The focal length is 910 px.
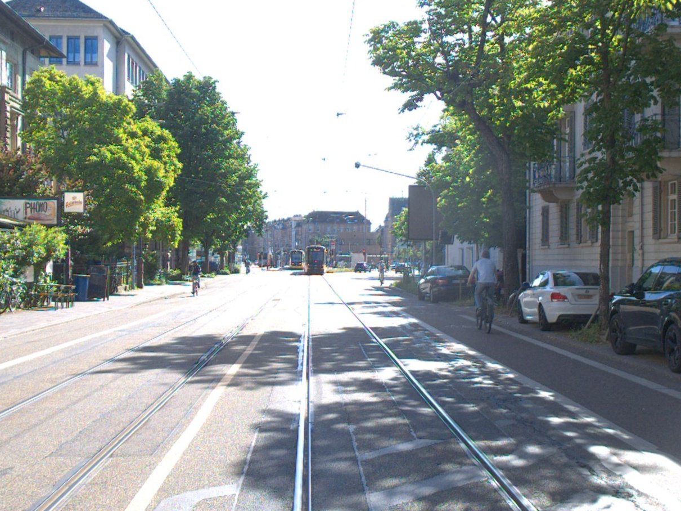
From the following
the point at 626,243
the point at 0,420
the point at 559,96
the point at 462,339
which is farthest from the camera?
the point at 626,243

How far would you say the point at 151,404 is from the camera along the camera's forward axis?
9768mm

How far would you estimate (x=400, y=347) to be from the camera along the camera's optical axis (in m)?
16.5

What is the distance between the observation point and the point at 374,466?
6.92 meters

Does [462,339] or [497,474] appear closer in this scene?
[497,474]

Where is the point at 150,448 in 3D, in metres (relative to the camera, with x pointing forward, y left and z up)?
(7.42, 1.55, -1.50)

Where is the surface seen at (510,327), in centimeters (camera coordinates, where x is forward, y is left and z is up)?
(2182, -410, -165)

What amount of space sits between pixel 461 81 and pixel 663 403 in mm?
17229

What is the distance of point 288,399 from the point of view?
34.1 ft

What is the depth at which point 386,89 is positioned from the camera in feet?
91.6

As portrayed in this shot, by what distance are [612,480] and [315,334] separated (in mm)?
13247

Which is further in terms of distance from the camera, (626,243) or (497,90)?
(626,243)

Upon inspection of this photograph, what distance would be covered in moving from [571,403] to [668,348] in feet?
14.1

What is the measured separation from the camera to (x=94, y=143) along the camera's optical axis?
139 ft

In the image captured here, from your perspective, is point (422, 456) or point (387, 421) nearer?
point (422, 456)

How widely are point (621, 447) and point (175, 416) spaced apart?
4251 mm

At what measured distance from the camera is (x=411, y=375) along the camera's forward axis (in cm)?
1275

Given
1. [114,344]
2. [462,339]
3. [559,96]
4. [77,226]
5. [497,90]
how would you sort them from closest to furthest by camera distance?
[114,344] < [462,339] < [559,96] < [497,90] < [77,226]

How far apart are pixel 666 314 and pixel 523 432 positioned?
6.61 m

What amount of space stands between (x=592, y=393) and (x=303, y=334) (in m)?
9.34

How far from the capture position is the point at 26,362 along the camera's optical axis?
46.7 feet

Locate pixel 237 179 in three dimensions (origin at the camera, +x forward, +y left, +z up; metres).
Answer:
(73.67, 8.38, 5.88)

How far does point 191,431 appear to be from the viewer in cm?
818
